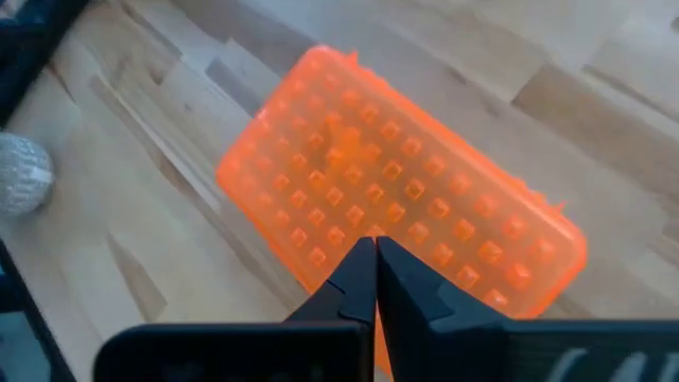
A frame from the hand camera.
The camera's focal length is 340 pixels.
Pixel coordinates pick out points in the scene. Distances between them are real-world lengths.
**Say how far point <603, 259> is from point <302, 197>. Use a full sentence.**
Taking depth into account, point <603, 259> and point <302, 197> are 18.7 cm apart.

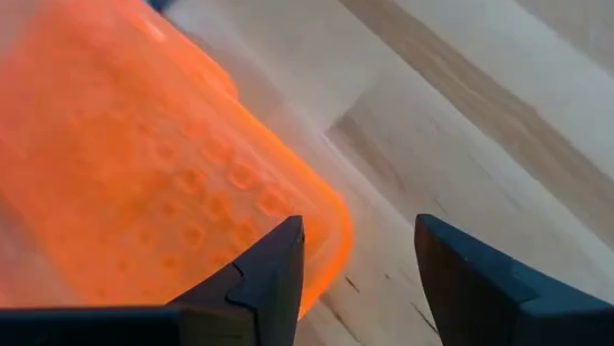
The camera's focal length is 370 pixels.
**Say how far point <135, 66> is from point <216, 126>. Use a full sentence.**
Taking depth into account, point <135, 66> and point <216, 126> are 5.1 cm apart.

